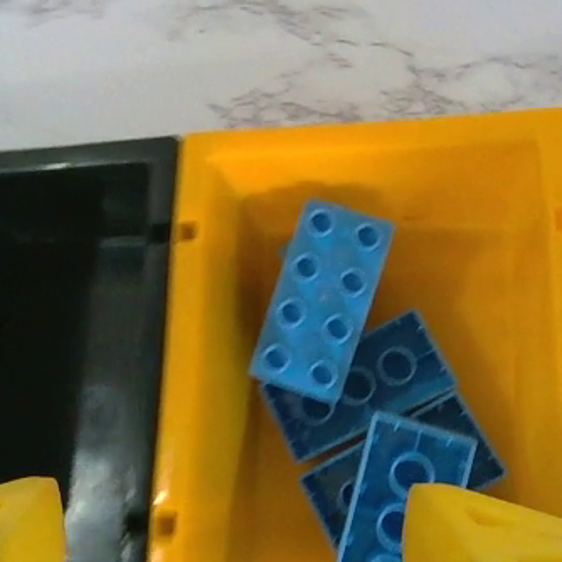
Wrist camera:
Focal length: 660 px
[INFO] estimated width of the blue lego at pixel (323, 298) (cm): 3.1
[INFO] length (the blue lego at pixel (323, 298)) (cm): 6.4
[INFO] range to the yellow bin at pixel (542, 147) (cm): 18.9
